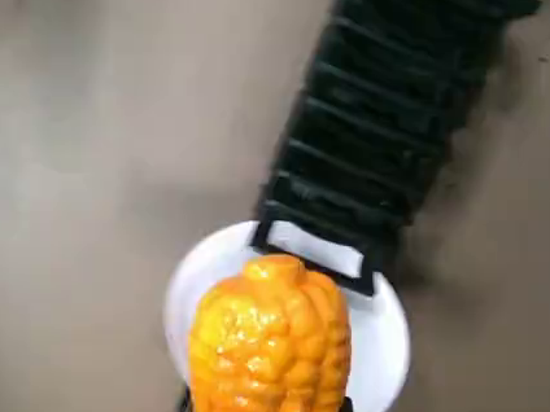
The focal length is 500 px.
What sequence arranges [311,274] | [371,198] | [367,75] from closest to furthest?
[311,274] < [367,75] < [371,198]

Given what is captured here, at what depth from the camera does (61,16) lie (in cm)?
41.0

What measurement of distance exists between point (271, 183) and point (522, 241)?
223 mm

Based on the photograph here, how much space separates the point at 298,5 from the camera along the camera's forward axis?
38.6 cm

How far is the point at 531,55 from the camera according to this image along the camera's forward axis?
37.6 cm

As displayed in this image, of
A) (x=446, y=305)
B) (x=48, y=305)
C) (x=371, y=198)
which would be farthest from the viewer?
(x=48, y=305)

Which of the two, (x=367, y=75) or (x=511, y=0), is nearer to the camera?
(x=511, y=0)

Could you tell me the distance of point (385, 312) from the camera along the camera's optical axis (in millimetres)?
401

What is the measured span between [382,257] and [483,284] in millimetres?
111

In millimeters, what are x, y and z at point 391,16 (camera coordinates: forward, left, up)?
(352, -80, 131)

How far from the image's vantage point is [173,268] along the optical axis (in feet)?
1.54

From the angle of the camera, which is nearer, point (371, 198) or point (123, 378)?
point (371, 198)

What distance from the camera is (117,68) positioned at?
0.42 m

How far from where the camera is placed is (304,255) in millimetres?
397

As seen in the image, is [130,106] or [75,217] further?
[75,217]

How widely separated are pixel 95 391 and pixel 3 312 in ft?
0.40

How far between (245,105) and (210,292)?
1.002 feet

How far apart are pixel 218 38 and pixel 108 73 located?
0.10 metres

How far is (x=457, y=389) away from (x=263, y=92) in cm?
33.8

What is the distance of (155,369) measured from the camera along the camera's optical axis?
51.0 centimetres

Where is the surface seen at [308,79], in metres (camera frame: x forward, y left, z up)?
(0.399, -0.026, 0.098)

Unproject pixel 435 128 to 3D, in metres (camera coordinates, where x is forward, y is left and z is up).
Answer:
(0.380, -0.122, 0.058)

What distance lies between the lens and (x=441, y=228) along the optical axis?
16.82 inches
